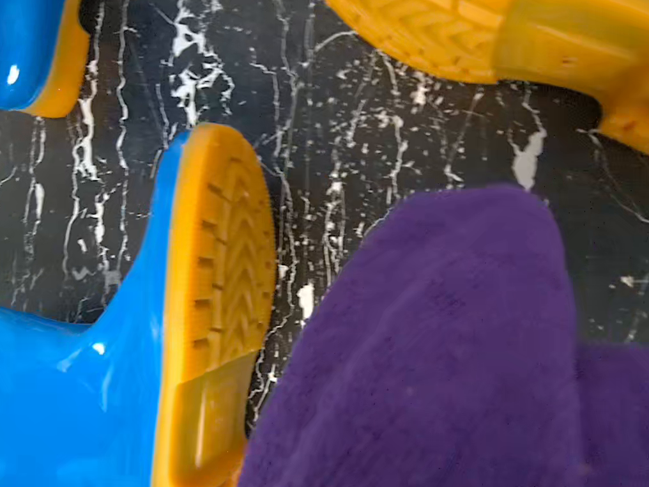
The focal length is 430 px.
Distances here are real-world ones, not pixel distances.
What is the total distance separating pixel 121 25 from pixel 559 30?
1.050 feet

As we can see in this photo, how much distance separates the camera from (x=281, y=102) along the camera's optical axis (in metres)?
0.286

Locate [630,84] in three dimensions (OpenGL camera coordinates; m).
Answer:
(0.121, 0.059, -0.167)

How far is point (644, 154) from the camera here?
19.9 centimetres

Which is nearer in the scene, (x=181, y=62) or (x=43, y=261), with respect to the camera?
(x=181, y=62)

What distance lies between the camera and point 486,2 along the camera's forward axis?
17.0 cm

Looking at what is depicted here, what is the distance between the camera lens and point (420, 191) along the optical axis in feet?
0.793

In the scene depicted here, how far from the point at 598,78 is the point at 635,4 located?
3.5 cm

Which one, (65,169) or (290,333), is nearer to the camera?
(290,333)

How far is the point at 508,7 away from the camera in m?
0.167

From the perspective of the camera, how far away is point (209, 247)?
0.612 ft

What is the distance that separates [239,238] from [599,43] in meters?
0.168

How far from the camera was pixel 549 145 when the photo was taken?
0.217 m

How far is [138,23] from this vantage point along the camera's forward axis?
13.56 inches

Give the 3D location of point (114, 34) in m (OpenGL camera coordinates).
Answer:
(-0.162, 0.151, -0.354)

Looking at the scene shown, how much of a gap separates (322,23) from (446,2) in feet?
0.380

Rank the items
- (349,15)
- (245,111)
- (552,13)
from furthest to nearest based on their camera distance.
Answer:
1. (245,111)
2. (349,15)
3. (552,13)

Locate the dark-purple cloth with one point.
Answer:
(428, 413)
